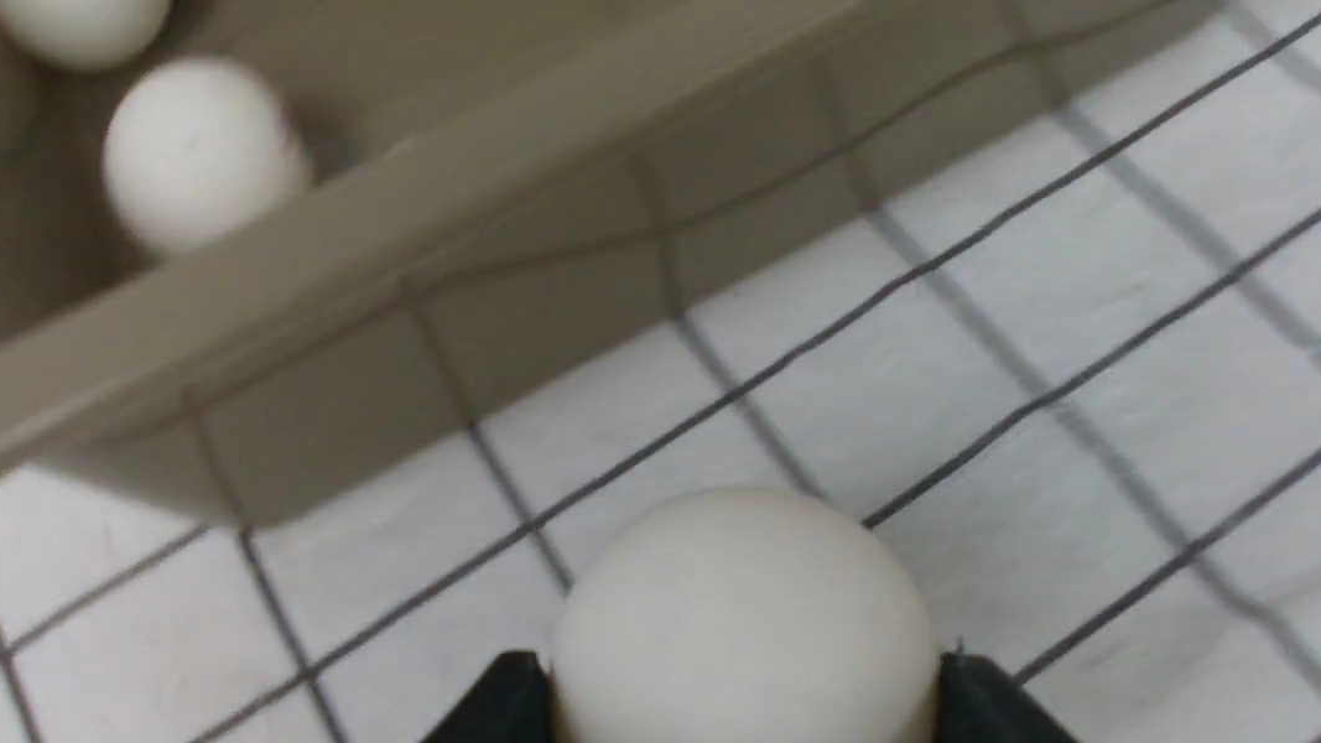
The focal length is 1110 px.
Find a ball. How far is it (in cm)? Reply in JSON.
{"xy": [749, 651], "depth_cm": 10.0}
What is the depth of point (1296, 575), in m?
0.18
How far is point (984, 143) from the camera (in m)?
0.22
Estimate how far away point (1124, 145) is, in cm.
21.7
